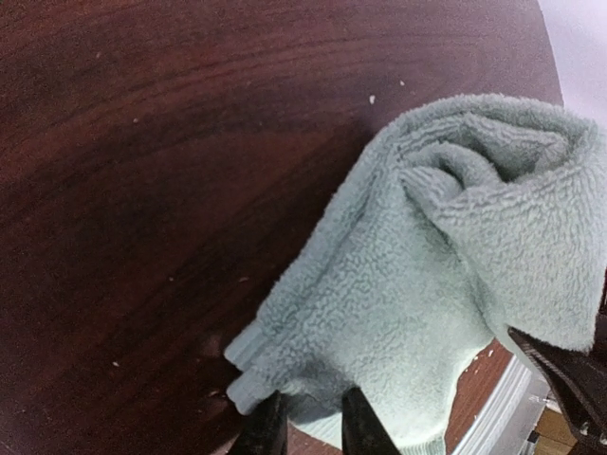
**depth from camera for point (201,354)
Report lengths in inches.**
3.2 inches

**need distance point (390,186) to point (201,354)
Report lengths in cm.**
7.2 centimetres

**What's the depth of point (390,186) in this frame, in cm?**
9.1 centimetres

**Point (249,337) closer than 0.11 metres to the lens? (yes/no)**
yes

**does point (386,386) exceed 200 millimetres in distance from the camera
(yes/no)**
no

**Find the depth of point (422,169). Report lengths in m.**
0.087 metres

